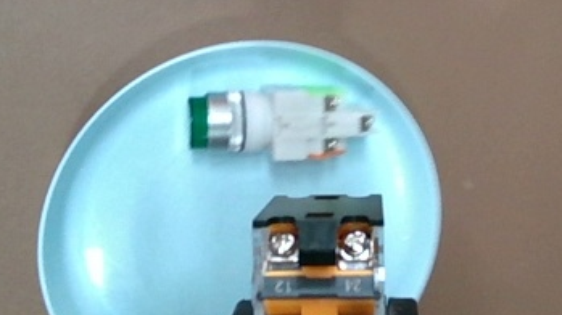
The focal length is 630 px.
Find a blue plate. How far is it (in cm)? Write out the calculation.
Position in the image: (119, 240)
Edges: (37, 269), (421, 133)
Apparent size = √((421 - 37)² + (269 - 133)²) = 407 px
Actual size ≈ 18.0 cm
Distance from the camera = focal length · actual size / apparent size = 630 · 18.0 / 407 = 27.9 cm
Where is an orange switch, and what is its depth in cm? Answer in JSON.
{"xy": [319, 274], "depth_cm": 13.9}
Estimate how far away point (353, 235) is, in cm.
14.4
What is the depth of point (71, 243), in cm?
27.2
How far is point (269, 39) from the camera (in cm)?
29.3
